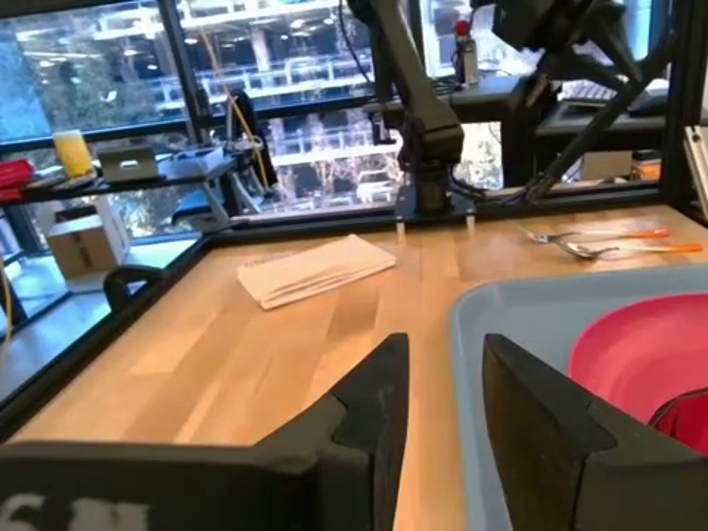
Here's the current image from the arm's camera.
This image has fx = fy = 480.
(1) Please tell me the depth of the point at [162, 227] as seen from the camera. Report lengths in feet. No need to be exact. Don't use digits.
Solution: eleven feet
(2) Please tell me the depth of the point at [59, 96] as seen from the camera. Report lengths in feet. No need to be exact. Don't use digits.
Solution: eleven feet
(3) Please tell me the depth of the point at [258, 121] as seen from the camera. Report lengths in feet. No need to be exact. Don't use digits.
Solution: ten feet
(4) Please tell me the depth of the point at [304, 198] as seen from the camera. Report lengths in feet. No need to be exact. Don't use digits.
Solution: eleven feet
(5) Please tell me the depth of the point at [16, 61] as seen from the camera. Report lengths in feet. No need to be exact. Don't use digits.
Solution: eleven feet
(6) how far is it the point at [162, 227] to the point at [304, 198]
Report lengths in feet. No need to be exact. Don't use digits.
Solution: three feet
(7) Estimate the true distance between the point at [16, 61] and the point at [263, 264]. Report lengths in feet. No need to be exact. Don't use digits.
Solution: eleven feet
